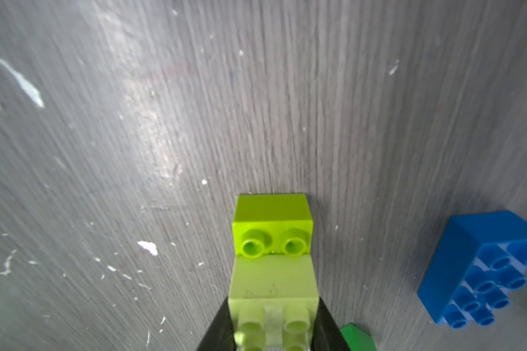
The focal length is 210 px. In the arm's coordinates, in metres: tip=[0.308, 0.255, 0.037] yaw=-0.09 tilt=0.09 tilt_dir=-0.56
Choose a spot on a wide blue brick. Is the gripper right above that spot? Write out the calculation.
Wide blue brick: at (483, 267)
Going straight down, the gripper lands at: (281, 306)
Error right in the image ~ 0.097 m
Error up in the image ~ 0.011 m
Image right, in the arm's axes = (cos(yaw), sin(yaw)) = (cos(-0.09), sin(-0.09)) = (0.996, -0.090)
Image up, in the arm's axes = (-sin(yaw), cos(yaw)) = (0.090, 0.996)
Move = error right * image right + error up * image up = 0.097 * (0.996, -0.090) + 0.011 * (0.090, 0.996) = (0.098, 0.002) m
Goal = tip + move = (0.308, 0.255) + (0.098, 0.002) = (0.406, 0.257) m
Distance to move = sqrt(0.098**2 + 0.002**2) = 0.098 m
Lined up (within 0.02 m)? 0.098 >= 0.02, so no
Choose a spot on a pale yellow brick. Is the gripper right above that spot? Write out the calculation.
Pale yellow brick: at (272, 285)
Going straight down, the gripper lands at: (281, 306)
Error right in the image ~ -0.004 m
Error up in the image ~ 0.026 m
Image right, in the arm's axes = (cos(yaw), sin(yaw)) = (cos(-0.09), sin(-0.09)) = (0.996, -0.090)
Image up, in the arm's axes = (-sin(yaw), cos(yaw)) = (0.090, 0.996)
Move = error right * image right + error up * image up = -0.004 * (0.996, -0.090) + 0.026 * (0.090, 0.996) = (-0.002, 0.026) m
Goal = tip + move = (0.308, 0.255) + (-0.002, 0.026) = (0.306, 0.281) m
Distance to move = sqrt((-0.002)**2 + 0.026**2) = 0.026 m
Lined up (within 0.02 m)? 0.026 >= 0.02, so no
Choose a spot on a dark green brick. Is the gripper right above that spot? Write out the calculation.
Dark green brick: at (360, 350)
Going straight down, the gripper lands at: (281, 306)
Error right in the image ~ 0.054 m
Error up in the image ~ -0.067 m
Image right, in the arm's axes = (cos(yaw), sin(yaw)) = (cos(-0.09), sin(-0.09)) = (0.996, -0.090)
Image up, in the arm's axes = (-sin(yaw), cos(yaw)) = (0.090, 0.996)
Move = error right * image right + error up * image up = 0.054 * (0.996, -0.090) + (-0.067) * (0.090, 0.996) = (0.048, -0.072) m
Goal = tip + move = (0.308, 0.255) + (0.048, -0.072) = (0.356, 0.183) m
Distance to move = sqrt(0.048**2 + (-0.072)**2) = 0.087 m
Lined up (within 0.02 m)? 0.087 >= 0.02, so no
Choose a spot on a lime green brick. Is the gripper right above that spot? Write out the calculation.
Lime green brick: at (272, 214)
Going straight down, the gripper lands at: (281, 306)
Error right in the image ~ -0.004 m
Error up in the image ~ 0.042 m
Image right, in the arm's axes = (cos(yaw), sin(yaw)) = (cos(-0.09), sin(-0.09)) = (0.996, -0.090)
Image up, in the arm's axes = (-sin(yaw), cos(yaw)) = (0.090, 0.996)
Move = error right * image right + error up * image up = -0.004 * (0.996, -0.090) + 0.042 * (0.090, 0.996) = (0.000, 0.042) m
Goal = tip + move = (0.308, 0.255) + (0.000, 0.042) = (0.308, 0.297) m
Distance to move = sqrt(0.000**2 + 0.042**2) = 0.042 m
Lined up (within 0.02 m)? 0.042 >= 0.02, so no
